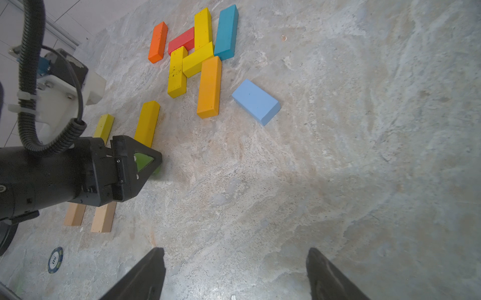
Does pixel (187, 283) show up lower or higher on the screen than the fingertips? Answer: lower
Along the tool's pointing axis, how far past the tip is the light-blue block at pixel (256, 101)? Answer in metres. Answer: 0.148
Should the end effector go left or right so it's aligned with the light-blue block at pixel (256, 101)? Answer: right
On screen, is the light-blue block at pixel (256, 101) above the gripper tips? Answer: yes
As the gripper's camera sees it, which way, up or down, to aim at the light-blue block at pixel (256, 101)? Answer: up
